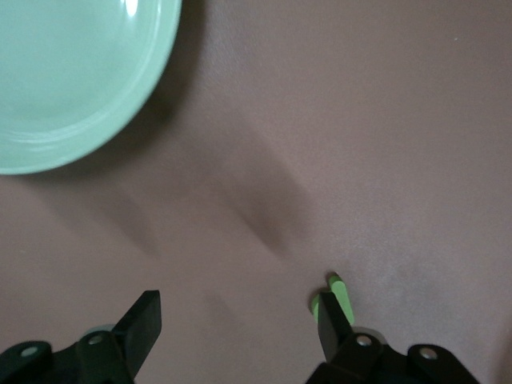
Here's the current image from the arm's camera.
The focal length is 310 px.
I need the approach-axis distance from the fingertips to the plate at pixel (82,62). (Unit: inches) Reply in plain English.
The gripper's remaining advance to be level with the plate at pixel (82,62) is 1 inch.
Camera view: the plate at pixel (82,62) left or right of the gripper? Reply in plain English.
Relative to my fingers, the plate at pixel (82,62) is on my left.
